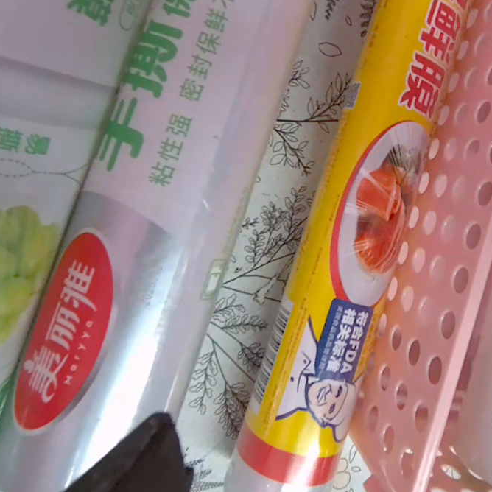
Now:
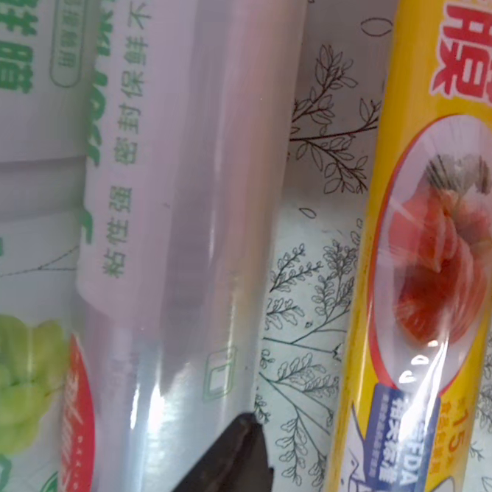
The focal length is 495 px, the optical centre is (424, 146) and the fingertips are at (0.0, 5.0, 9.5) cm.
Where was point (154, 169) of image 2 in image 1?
[212, 108]
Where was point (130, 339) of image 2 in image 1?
[165, 238]
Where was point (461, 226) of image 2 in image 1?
[403, 192]
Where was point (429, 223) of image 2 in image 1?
[387, 187]
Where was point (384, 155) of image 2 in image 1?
[354, 137]
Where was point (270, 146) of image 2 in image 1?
[271, 114]
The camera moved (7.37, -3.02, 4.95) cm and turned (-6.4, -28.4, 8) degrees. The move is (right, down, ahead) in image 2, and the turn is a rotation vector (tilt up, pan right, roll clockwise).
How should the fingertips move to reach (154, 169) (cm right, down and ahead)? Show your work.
Match in image 1: (212, 108)
Lens distortion: small
With the camera's turn undone = (212, 108) rotated by (6.4, 28.4, -8) degrees = (461, 67)
Shift in x = 461 − 154 = 307 px
Pixels from centre = 461 − 424 = 37 px
Depth = (focal length × move right − pixels from centre × move ahead) / shift = (495 × 7.37 − 37 × 4.95) / 307 = (3648.15 − 183.15) / 307 = 3465 / 307 = 11.3 cm
Right of the camera = (x − centre x) × depth / focal length = (154 − 424) × 11.3 / 495 = -6.2 cm
Down from the camera = (y − centre y) × depth / focal length = (169 − 146) × 11.3 / 495 = 0.5 cm
Offset = (right, down, depth) − fingertips = (-6.2, 0.5, 11.3) − (0.0, 5.0, 9.5) = (-6.2, -4.5, 1.8) cm
Between the fingers? no
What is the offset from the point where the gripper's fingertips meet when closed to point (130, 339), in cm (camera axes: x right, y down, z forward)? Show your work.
Match in image 1: (165, 238)
Lens distortion: small
With the camera's turn undone = (165, 238) rotated by (6.4, 28.4, -8) degrees = (441, 189)
Shift in x = 441 − 130 = 311 px
Pixels from centre = 441 − 424 = 17 px
Depth = (focal length × move right − pixels from centre × move ahead) / shift = (495 × 7.37 − 17 × 4.95) / 311 = (3648.15 − 84.15) / 311 = 3564 / 311 = 11.5 cm
Right of the camera ≈ -6.8 cm
Down from the camera ≈ 4.2 cm
Offset = (right, down, depth) − fingertips = (-6.8, 4.2, 11.5) − (0.0, 5.0, 9.5) = (-6.8, -0.8, 2.0) cm
Between the fingers? no
